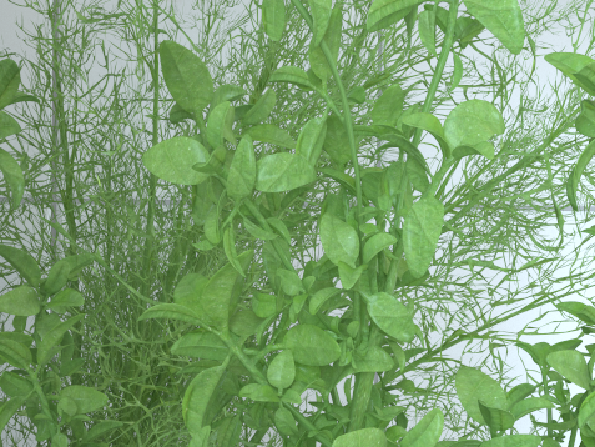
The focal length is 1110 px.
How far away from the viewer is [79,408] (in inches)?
8.0

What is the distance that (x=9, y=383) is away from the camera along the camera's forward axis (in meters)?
0.20

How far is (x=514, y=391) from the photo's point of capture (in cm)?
23

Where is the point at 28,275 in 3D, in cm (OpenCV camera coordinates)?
(-6, 1, 24)

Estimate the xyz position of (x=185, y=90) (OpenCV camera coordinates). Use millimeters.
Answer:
(-21, -25, 207)

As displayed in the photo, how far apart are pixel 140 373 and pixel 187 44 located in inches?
10.4

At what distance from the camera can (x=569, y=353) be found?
0.64 ft

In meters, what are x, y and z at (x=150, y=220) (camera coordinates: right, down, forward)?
(-0.04, 0.00, 0.33)

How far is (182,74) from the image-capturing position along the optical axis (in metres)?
0.21

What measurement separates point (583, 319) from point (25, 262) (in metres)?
0.12

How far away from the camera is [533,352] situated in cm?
23

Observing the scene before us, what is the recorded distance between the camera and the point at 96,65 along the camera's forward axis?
0.58 m

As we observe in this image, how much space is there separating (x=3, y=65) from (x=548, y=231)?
1.69 ft

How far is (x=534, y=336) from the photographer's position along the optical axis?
68 cm

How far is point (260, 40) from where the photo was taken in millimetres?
349

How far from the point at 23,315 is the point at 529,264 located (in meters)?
0.18
